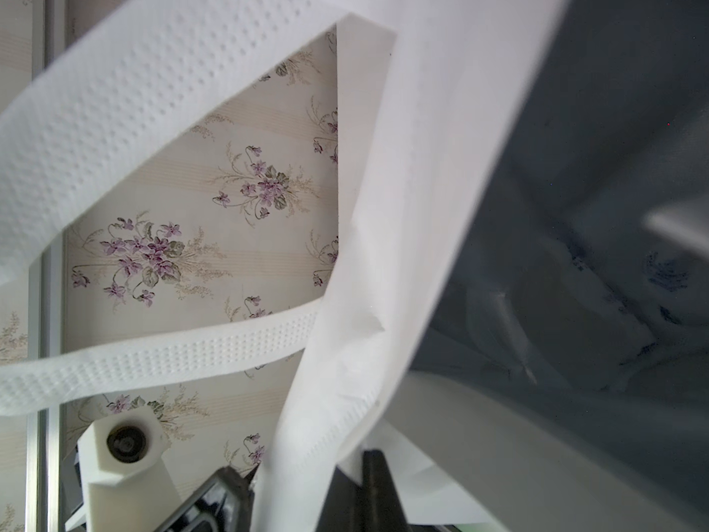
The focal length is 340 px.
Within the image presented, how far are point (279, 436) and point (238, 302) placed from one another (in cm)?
45.1

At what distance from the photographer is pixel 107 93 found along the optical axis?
0.072 metres

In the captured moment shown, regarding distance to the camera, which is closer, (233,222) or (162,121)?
(162,121)

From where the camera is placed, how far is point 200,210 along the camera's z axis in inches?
20.50

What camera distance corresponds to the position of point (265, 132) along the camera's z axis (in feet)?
1.891

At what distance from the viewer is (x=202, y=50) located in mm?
73

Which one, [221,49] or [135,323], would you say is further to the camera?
[135,323]

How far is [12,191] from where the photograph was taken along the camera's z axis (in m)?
0.075

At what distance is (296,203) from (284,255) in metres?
0.089

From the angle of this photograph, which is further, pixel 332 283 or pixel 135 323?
pixel 135 323

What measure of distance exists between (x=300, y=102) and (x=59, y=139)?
0.590 meters

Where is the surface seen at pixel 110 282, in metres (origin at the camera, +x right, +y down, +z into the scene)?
(-0.330, 0.021, 0.454)

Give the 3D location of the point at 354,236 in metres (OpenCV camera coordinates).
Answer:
(0.000, -0.008, 0.096)

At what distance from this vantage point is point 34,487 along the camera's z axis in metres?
0.380

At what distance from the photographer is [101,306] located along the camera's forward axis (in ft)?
1.469

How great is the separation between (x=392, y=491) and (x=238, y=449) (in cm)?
54.3

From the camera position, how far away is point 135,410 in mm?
184

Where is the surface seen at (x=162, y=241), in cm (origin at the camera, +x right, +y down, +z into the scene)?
(-28.0, -3.3, 49.1)

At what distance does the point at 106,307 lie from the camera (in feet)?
1.479

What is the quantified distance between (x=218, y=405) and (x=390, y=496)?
518mm

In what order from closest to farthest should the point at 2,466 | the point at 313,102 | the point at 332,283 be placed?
1. the point at 332,283
2. the point at 2,466
3. the point at 313,102

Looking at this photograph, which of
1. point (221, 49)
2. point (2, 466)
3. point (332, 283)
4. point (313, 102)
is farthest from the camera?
point (313, 102)

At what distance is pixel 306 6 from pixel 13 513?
59.8 cm
